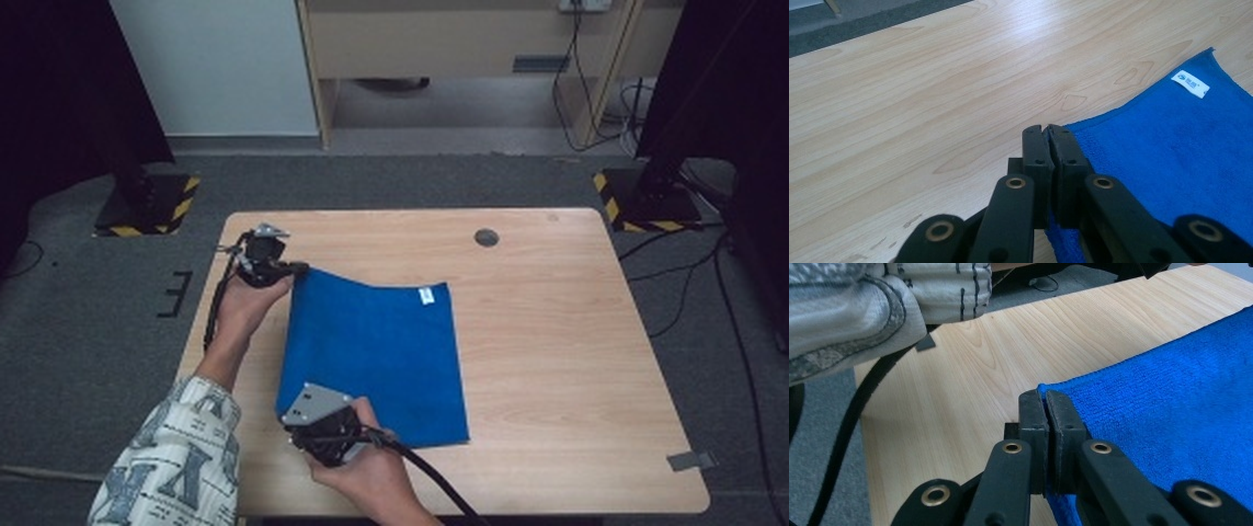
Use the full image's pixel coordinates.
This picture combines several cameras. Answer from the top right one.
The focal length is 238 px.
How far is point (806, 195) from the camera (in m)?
0.17
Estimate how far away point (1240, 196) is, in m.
0.19
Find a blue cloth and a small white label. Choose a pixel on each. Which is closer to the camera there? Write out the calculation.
Blue cloth: at (1171, 159), depth: about 20.6 cm
Small white label: at (1190, 84), depth: about 24.7 cm
Comparison: 20.6 < 24.7
Answer: blue cloth
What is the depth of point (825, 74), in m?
0.23
